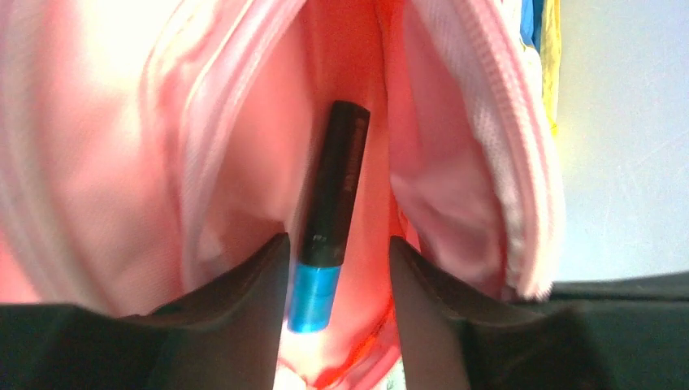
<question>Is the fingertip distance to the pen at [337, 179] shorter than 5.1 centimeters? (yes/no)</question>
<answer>yes</answer>
